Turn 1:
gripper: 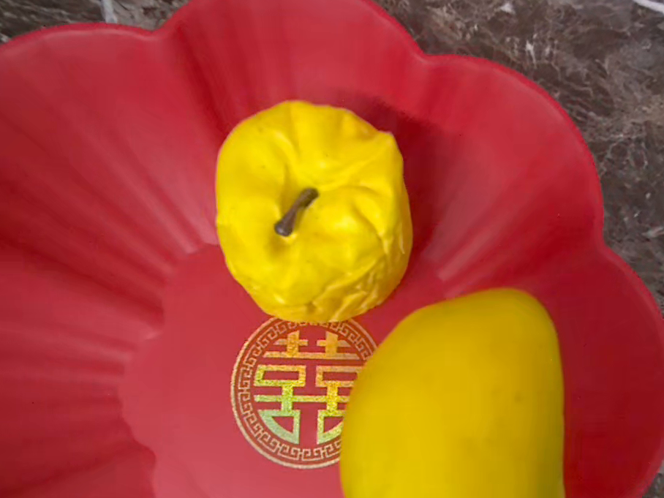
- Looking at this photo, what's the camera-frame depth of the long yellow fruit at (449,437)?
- Approx. 0.070 metres
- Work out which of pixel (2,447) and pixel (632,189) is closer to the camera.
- Pixel (2,447)
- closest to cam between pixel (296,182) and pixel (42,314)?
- Pixel (296,182)
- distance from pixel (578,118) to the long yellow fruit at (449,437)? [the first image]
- Approx. 0.203 metres
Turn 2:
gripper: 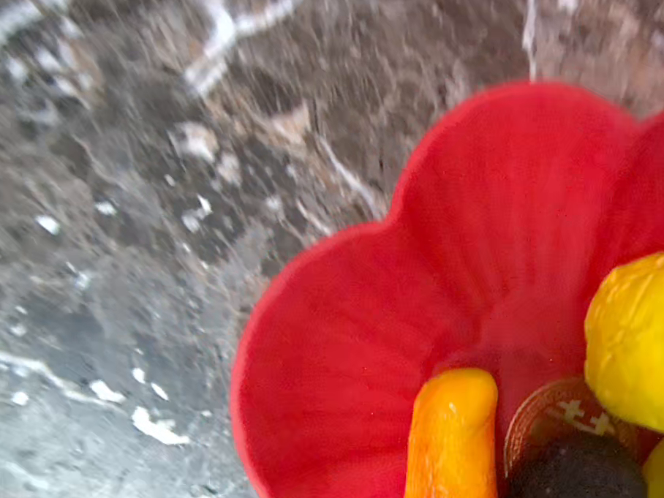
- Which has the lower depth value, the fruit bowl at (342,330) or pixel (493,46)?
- The fruit bowl at (342,330)
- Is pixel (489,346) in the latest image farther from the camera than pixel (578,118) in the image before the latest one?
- No
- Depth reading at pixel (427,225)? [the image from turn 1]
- Approx. 0.207 metres
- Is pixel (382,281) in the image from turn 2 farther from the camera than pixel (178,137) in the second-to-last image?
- No
